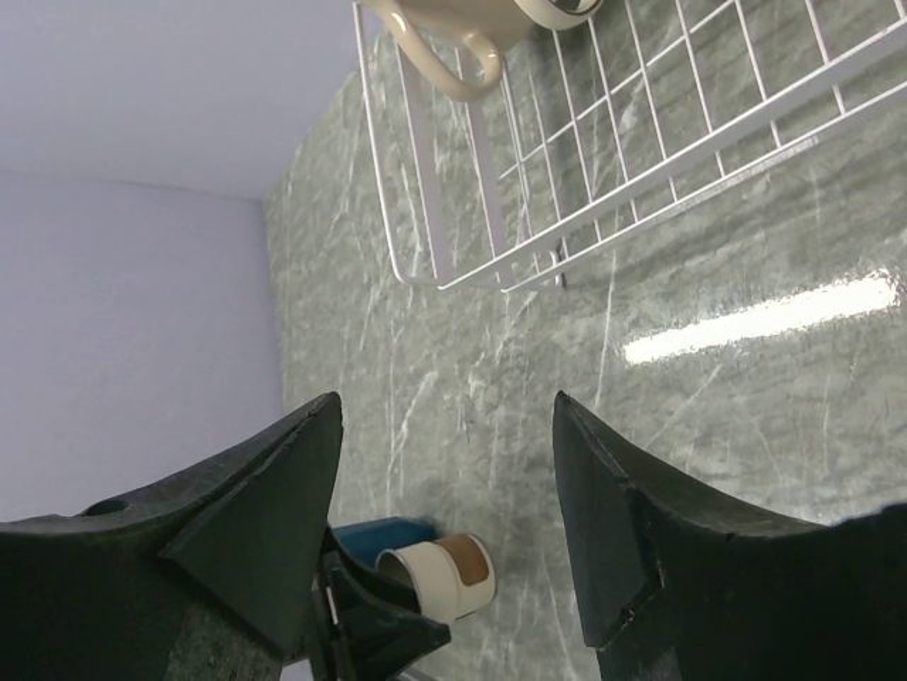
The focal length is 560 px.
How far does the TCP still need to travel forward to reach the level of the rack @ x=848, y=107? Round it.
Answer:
Roughly 17 centimeters.
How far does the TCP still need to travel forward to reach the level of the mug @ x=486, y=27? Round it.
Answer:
Roughly 30 centimeters.
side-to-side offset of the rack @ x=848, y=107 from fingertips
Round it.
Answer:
Right by 19 centimeters.
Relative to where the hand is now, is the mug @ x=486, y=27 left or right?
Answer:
Right.
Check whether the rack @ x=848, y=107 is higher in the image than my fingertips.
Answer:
Yes.
